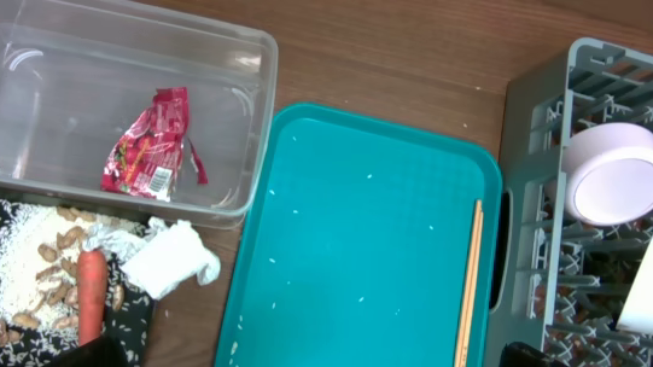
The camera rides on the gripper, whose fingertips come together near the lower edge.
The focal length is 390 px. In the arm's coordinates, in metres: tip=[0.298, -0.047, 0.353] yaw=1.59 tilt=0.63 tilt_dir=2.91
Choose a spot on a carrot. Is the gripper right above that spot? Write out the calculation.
Carrot: pixel (91, 263)
Going straight down, the gripper lands at: (256, 293)
Gap right in the image ~ -0.167 m
Gap up in the image ~ 0.030 m
Image right, in the arm's axes = (cos(yaw), sin(yaw)) = (cos(1.59), sin(1.59)) = (-0.019, 1.000)
Image up, in the arm's axes = (-sin(yaw), cos(yaw)) = (-1.000, -0.019)
Move = gap right * image right + gap up * image up = -0.167 * (-0.019, 1.000) + 0.030 * (-1.000, -0.019) = (-0.027, -0.168) m
New position = tip + move = (0.298, -0.047) + (-0.027, -0.168) = (0.271, -0.215) m
Length of the move = sqrt((-0.027)**2 + (-0.168)**2) = 0.170 m
Lined up (within 0.02 m)? 0.170 >= 0.02, so no
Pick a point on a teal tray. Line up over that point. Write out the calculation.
Teal tray: pixel (334, 355)
Going straight down, the gripper lands at: (256, 293)
Gap right in the image ~ 0.092 m
Gap up in the image ~ -0.069 m
Image right, in the arm's axes = (cos(yaw), sin(yaw)) = (cos(1.59), sin(1.59)) = (-0.019, 1.000)
Image up, in the arm's axes = (-sin(yaw), cos(yaw)) = (-1.000, -0.019)
Move = gap right * image right + gap up * image up = 0.092 * (-0.019, 1.000) + (-0.069) * (-1.000, -0.019) = (0.067, 0.093) m
New position = tip + move = (0.298, -0.047) + (0.067, 0.093) = (0.365, 0.046) m
Length of the move = sqrt(0.067**2 + 0.093**2) = 0.115 m
Lined up before the move (within 0.02 m)? 0.115 >= 0.02, so no
